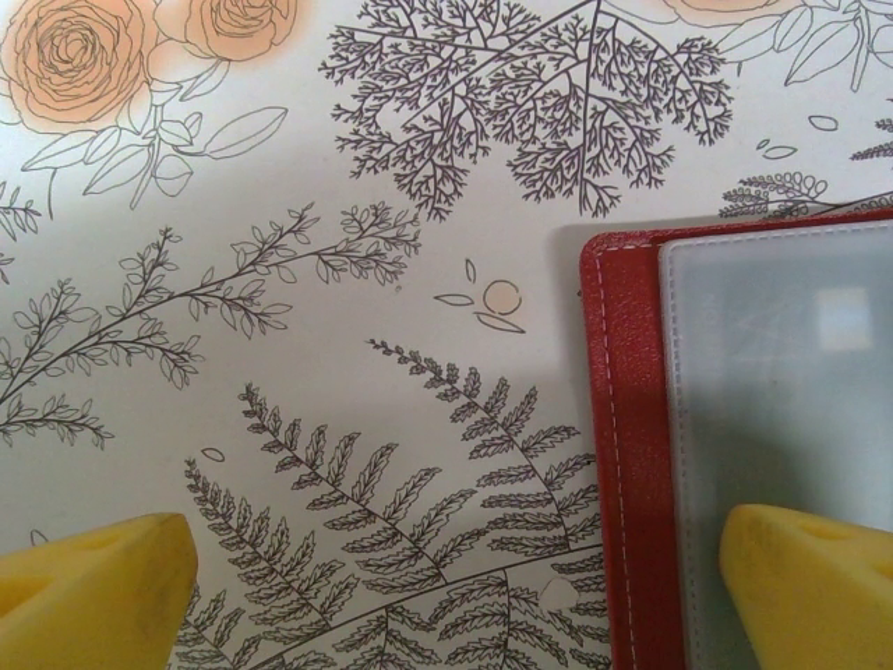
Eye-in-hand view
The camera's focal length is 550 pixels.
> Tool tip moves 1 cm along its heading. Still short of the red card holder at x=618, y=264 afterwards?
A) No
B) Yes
B)
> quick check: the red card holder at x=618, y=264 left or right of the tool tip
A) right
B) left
A)
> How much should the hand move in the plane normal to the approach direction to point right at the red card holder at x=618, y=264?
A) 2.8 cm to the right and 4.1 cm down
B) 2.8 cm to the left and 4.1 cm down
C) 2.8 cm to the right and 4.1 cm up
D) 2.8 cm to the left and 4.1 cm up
C)
